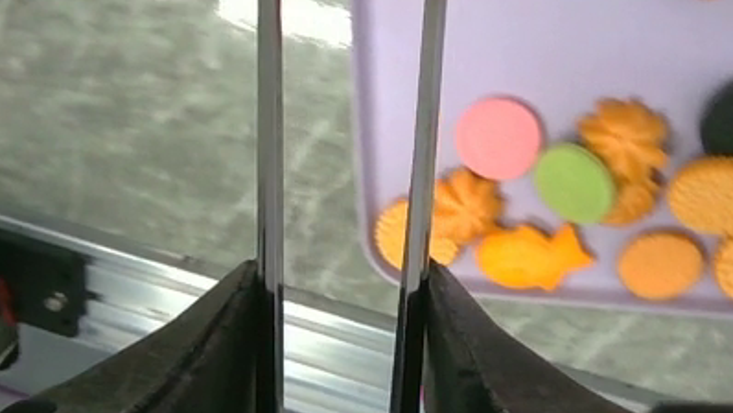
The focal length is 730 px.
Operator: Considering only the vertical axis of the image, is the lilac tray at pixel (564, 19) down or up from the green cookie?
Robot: up
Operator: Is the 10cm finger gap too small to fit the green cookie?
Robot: no
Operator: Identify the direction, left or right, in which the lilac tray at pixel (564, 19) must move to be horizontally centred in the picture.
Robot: left
